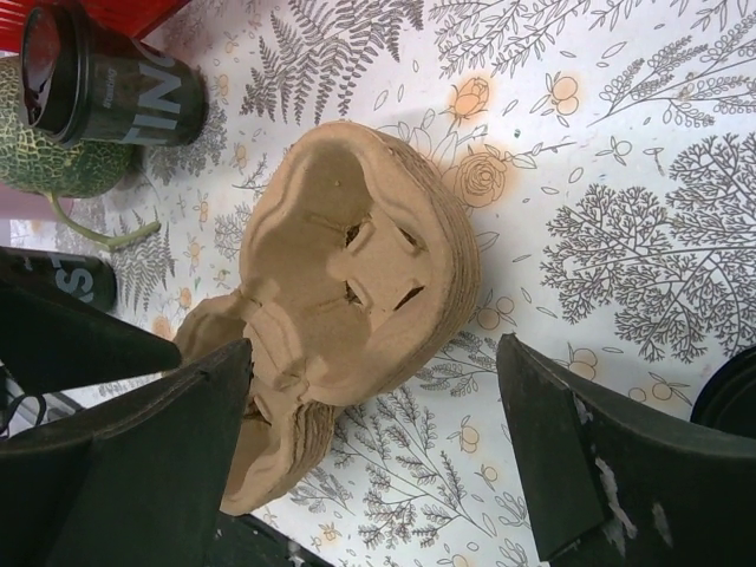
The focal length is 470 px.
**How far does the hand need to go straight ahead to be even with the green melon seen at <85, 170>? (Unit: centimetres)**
About 23.3 centimetres

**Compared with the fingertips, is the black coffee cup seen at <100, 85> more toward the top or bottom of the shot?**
Top

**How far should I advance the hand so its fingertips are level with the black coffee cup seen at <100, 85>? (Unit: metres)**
About 0.200 metres

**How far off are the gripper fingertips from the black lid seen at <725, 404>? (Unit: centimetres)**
About 10.9 centimetres

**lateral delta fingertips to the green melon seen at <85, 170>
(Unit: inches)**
9.4 inches to the left

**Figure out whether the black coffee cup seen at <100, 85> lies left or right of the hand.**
Left

